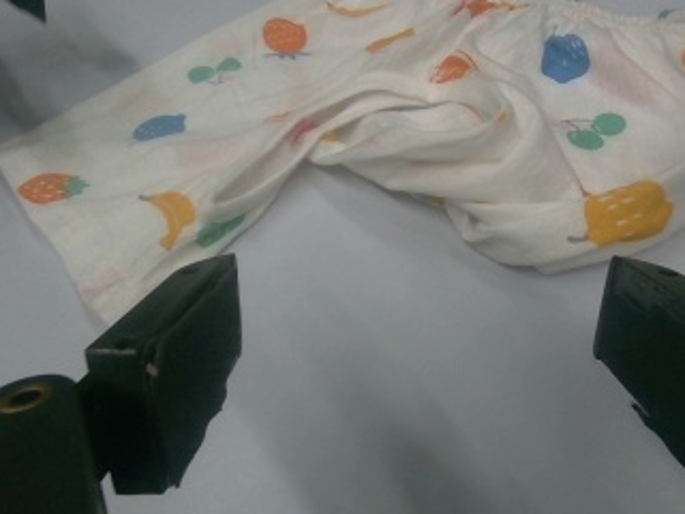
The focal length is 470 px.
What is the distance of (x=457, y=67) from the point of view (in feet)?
0.723

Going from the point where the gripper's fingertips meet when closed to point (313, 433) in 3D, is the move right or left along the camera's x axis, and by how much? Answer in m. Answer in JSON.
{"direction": "left", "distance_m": 0.025}

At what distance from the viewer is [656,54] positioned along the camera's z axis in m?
0.219

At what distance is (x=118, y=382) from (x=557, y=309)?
0.142 m

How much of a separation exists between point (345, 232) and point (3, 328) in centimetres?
14.4

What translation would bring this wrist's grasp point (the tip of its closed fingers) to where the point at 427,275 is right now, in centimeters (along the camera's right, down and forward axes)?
(1.6, 0.1, 6.5)

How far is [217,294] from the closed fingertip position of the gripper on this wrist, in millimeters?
47

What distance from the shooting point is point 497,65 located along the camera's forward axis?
8.60 inches

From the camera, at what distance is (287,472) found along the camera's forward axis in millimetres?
146

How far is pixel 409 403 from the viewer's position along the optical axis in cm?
15.1

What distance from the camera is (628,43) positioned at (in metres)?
0.228

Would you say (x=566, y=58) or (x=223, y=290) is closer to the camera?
(x=223, y=290)

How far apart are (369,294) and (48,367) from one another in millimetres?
124

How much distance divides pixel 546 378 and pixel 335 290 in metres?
0.081

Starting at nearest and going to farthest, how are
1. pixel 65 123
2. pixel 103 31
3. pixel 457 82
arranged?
1. pixel 457 82
2. pixel 65 123
3. pixel 103 31

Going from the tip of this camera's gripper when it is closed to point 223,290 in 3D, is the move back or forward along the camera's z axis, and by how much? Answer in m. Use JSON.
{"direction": "back", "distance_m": 0.024}

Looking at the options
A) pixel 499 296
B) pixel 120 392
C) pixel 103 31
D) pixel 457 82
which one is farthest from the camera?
pixel 103 31

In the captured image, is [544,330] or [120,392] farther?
[544,330]

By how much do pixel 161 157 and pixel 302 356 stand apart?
5.24 inches

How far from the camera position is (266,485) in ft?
0.475

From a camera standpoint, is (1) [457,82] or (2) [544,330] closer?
(2) [544,330]

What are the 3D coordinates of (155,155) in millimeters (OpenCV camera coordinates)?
(-93, -51, 239)

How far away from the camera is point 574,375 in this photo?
0.146m

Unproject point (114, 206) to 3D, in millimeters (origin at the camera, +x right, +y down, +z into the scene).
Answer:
(-106, -23, 223)

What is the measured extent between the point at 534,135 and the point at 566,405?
0.308 feet

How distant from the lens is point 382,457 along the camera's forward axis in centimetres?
14.3

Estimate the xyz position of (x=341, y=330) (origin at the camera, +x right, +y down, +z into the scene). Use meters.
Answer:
(0.000, 0.027, 0.169)
